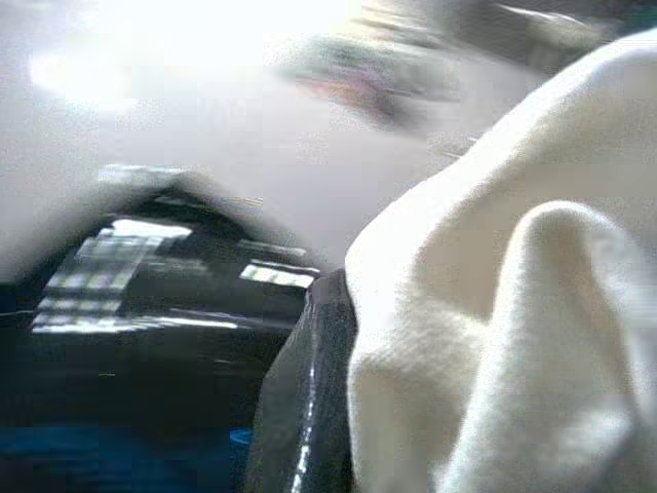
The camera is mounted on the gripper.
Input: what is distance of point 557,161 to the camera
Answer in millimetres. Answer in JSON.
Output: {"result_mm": 63}
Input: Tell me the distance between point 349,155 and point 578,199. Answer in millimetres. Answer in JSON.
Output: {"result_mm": 781}
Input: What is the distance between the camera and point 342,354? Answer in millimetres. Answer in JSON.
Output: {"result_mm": 64}
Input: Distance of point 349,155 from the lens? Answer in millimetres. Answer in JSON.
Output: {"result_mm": 825}
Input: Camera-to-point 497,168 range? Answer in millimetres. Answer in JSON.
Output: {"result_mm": 63}
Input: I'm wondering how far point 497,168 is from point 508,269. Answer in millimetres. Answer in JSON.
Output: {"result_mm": 15}
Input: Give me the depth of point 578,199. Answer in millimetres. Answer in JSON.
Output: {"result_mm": 63}
